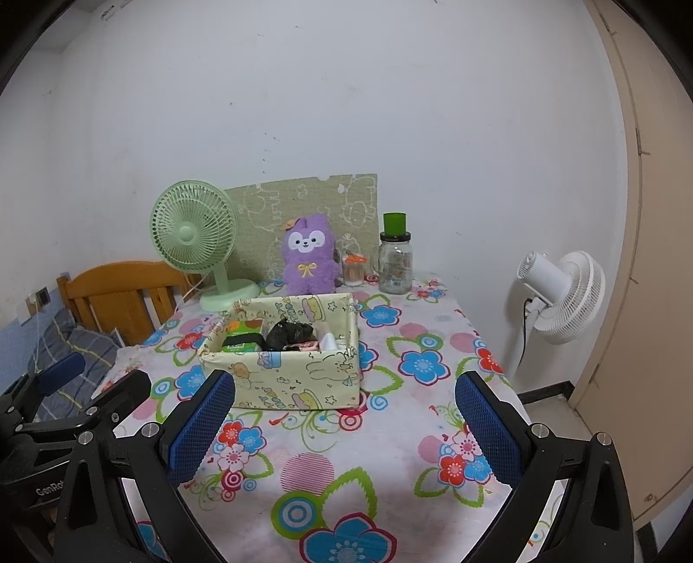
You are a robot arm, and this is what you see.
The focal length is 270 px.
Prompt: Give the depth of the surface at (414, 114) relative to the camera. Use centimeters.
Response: Somewhere near 57.3 cm.

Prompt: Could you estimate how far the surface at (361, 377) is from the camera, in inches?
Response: It's 15.0 in away.

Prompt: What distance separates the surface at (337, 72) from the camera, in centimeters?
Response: The depth is 52.5 cm.

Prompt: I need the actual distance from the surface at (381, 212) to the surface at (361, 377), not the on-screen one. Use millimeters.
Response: They're about 476 mm apart.

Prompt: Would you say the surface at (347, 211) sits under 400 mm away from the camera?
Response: no

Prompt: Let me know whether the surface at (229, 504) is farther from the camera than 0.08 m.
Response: yes

